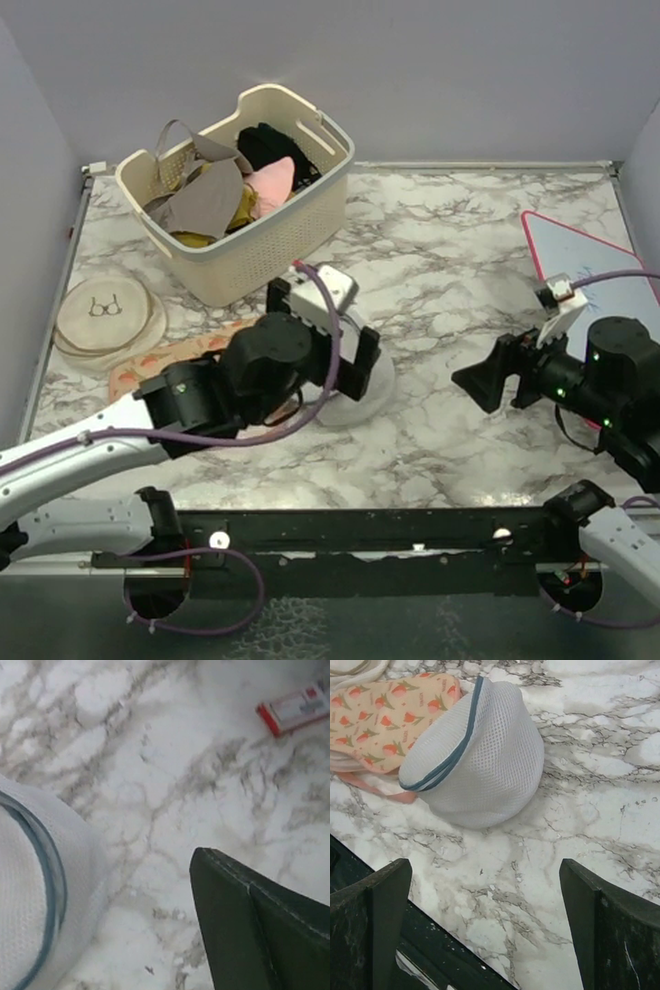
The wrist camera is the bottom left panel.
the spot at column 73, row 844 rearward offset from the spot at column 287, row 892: 25.1 cm.
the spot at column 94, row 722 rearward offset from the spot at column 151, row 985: 6.6 cm.
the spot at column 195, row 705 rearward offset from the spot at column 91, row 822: 7.1 cm.
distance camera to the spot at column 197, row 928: 43.5 cm.
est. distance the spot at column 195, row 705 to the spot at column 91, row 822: 17.2 cm.
